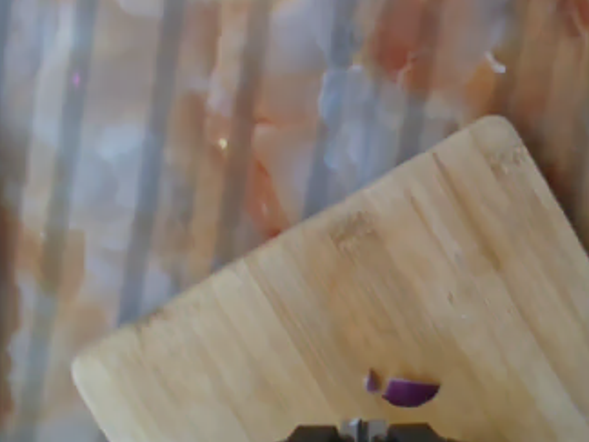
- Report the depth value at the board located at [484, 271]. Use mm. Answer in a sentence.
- Seen from the camera, the board located at [484, 271] lies at a depth of 373 mm.
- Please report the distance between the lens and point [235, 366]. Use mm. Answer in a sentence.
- The camera sees point [235, 366] at a depth of 387 mm.
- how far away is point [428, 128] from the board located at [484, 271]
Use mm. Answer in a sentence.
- The distance separating the board located at [484, 271] and point [428, 128] is roughly 73 mm.
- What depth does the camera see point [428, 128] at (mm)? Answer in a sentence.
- The depth of point [428, 128] is 387 mm.
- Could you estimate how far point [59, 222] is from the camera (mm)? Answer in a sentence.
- The distance between the lens and point [59, 222] is 408 mm.
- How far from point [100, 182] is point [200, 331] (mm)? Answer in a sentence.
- A string stretched from point [200, 331] to point [100, 182] would measure 87 mm.
